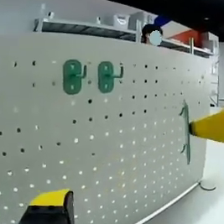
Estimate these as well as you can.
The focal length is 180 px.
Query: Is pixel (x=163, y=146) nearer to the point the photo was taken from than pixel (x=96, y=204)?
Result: No
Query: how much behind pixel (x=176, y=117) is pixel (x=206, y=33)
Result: Approx. 366.9 cm
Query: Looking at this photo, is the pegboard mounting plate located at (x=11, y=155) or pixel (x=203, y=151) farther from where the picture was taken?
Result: Pixel (x=203, y=151)
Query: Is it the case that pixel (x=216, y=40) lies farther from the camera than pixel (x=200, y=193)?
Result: Yes
